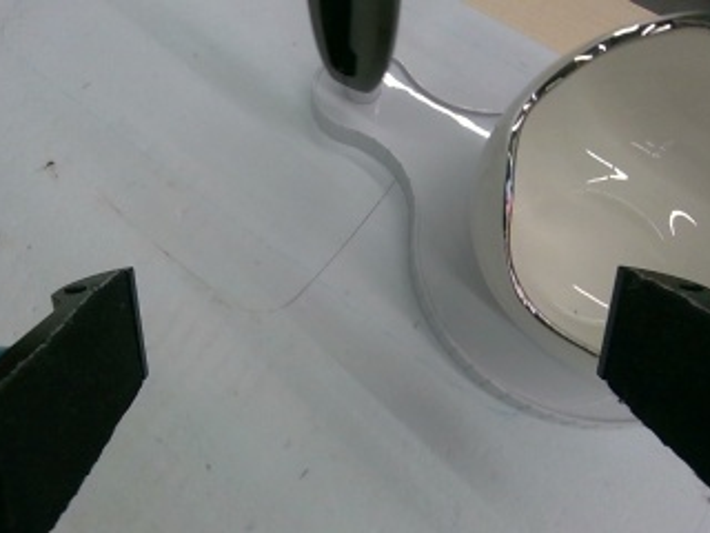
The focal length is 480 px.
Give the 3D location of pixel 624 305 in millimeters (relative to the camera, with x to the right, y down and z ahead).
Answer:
(50, 7, 94)

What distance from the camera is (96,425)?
7.5 cm

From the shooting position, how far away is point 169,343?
0.765 feet

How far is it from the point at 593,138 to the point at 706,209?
6.1 cm

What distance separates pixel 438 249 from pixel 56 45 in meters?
0.273

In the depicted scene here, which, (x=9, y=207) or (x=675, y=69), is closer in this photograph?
(x=675, y=69)

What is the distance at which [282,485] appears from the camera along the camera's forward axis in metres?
0.218

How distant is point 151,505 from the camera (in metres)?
0.206

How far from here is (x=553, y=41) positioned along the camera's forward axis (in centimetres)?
32.0

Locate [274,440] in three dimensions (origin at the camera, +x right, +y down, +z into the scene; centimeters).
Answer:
(-3.8, 8.2, 22.4)

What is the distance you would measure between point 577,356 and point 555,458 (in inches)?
3.00

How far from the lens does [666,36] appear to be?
169 mm

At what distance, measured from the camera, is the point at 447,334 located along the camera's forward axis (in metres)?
0.232

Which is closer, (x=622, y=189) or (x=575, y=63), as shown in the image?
(x=575, y=63)

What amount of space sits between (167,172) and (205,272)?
6.5 cm

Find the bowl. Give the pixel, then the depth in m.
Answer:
(626,189), 0.235 m

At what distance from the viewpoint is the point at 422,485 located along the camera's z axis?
221 millimetres

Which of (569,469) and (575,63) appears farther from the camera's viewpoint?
(569,469)
